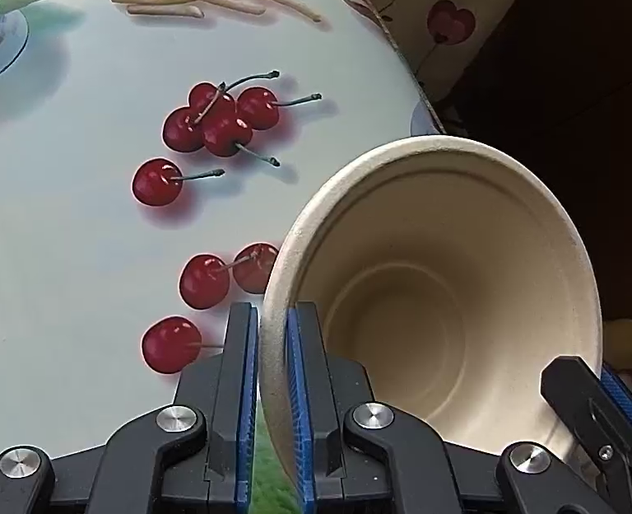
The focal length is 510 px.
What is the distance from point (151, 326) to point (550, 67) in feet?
2.56

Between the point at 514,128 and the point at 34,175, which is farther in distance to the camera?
the point at 514,128

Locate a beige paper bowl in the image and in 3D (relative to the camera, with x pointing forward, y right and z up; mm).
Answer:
(443, 296), at (195, 50, -16)

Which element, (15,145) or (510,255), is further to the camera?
(510,255)

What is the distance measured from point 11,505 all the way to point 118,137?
0.14 meters

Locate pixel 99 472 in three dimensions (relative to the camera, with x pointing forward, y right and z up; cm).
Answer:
(6.7, -3.2, -3.4)

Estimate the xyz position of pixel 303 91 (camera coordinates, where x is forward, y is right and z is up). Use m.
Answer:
(0.207, -0.005, 0.070)

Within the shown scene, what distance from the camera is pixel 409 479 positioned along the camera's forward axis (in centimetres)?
7.1

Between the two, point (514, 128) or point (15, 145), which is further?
point (514, 128)

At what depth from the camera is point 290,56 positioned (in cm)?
20.8

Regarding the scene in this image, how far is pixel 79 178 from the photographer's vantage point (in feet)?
0.53

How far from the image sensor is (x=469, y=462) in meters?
0.08

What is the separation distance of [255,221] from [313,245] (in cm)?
5.2

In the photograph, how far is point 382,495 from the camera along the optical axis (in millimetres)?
74

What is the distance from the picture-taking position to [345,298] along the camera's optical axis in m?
0.18

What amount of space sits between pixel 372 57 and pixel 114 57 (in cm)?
12.1

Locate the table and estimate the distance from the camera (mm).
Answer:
(7, 165), 148 mm

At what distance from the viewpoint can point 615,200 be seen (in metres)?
0.74

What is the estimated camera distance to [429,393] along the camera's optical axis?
0.632 ft
